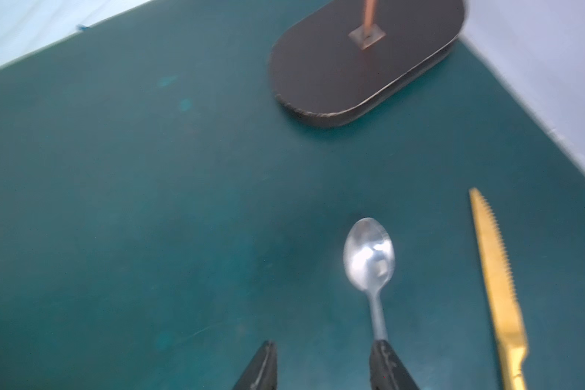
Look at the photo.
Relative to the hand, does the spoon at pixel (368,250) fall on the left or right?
Right
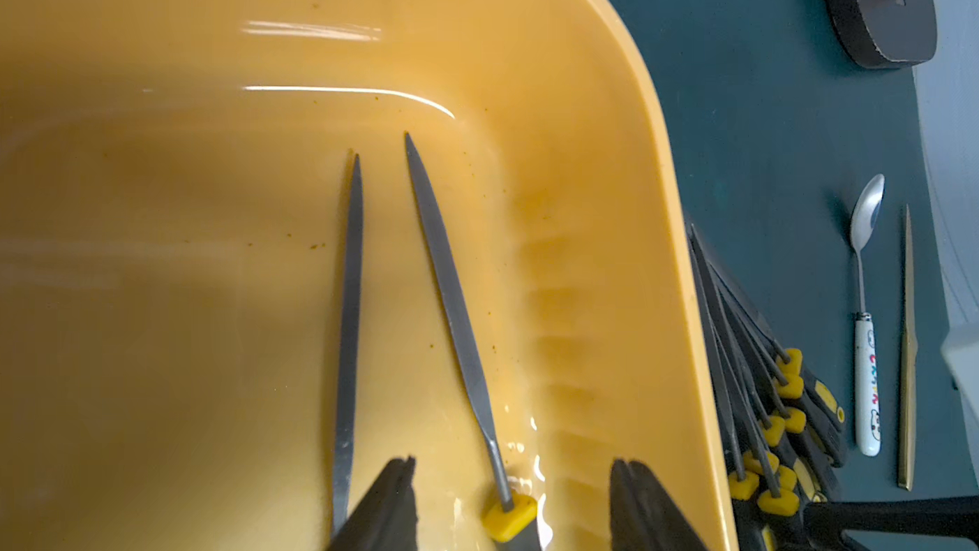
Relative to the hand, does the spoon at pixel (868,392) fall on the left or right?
Right
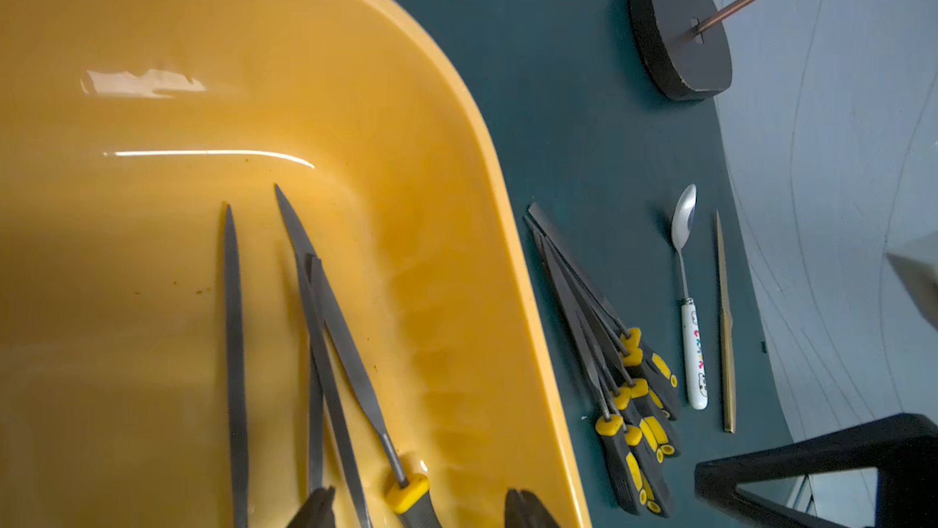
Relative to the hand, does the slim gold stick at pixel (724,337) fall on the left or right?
Right
